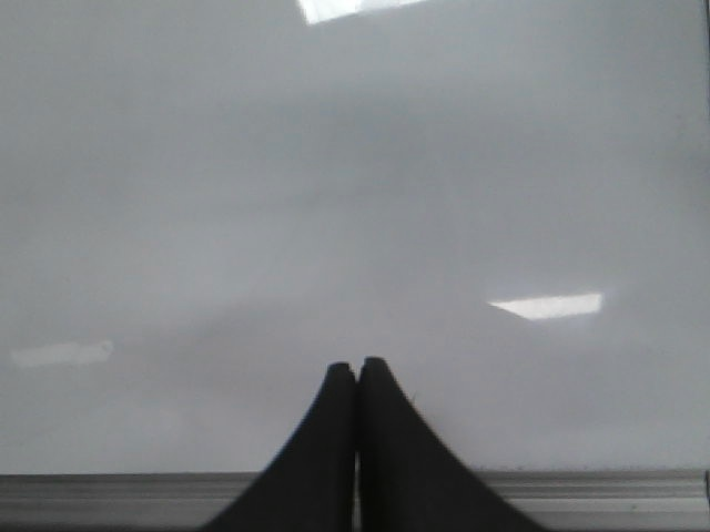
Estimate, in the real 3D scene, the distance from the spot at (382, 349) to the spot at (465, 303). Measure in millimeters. I get 32 mm.
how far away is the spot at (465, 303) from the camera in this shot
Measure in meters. Looks like 0.178 m.
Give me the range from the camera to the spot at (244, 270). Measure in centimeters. About 18.9 cm from the camera.
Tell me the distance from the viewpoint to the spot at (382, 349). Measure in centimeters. Somewhere near 18.3 cm.
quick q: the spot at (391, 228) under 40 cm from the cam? yes
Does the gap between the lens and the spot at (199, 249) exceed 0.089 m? yes
